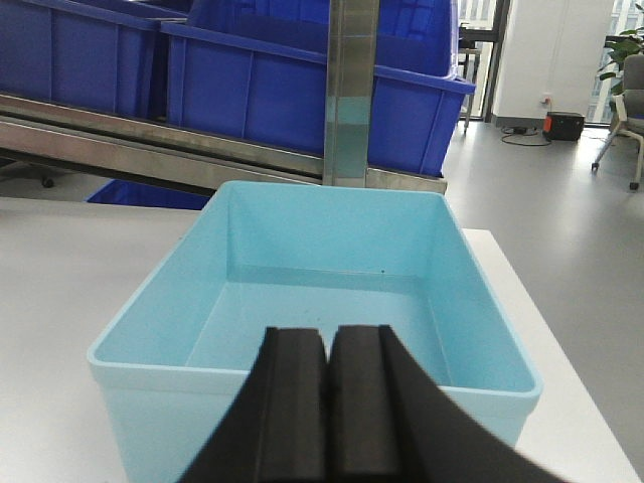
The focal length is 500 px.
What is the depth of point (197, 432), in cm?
28.3
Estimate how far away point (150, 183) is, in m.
0.773
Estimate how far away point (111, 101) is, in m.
0.787
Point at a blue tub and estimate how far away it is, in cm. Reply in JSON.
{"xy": [332, 232], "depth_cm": 55.9}
